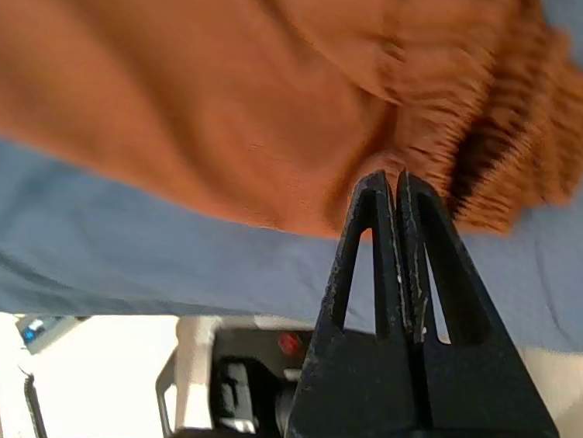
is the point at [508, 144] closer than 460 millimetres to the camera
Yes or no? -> yes
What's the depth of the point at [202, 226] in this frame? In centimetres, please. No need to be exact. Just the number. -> 34
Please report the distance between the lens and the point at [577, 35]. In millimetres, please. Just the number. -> 200
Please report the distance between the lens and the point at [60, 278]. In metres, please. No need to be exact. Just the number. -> 0.45
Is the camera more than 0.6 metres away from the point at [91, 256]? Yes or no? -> no
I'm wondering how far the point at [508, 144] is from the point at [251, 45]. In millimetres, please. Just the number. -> 118
